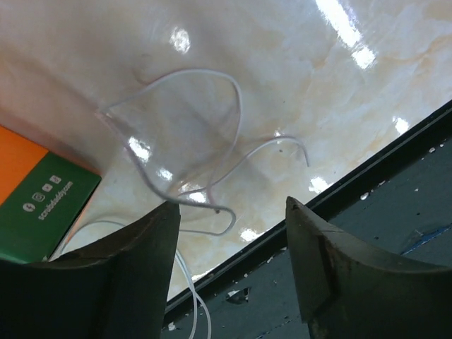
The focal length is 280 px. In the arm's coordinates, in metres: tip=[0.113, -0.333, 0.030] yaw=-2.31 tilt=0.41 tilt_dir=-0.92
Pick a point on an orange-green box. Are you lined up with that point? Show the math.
Orange-green box: pixel (46, 190)
Where the gripper would land: (229, 187)
Error right in the picture ≈ -0.085 m
Error up in the picture ≈ 0.022 m
Picture right, in the arm's axes = (cos(yaw), sin(yaw)) = (cos(-2.31), sin(-2.31)) = (-0.674, -0.739)
Picture up, in the arm's axes = (-sin(yaw), cos(yaw)) = (0.739, -0.674)
Move = error right * picture right + error up * picture up = -0.085 * (-0.674, -0.739) + 0.022 * (0.739, -0.674) = (0.074, 0.048) m
Target = tip + move = (0.113, -0.333) + (0.074, 0.048) = (0.187, -0.285) m
Length of the move = sqrt(0.074^2 + 0.048^2) = 0.088 m
Lined up (within 0.02 m)? 0.088 >= 0.02, so no
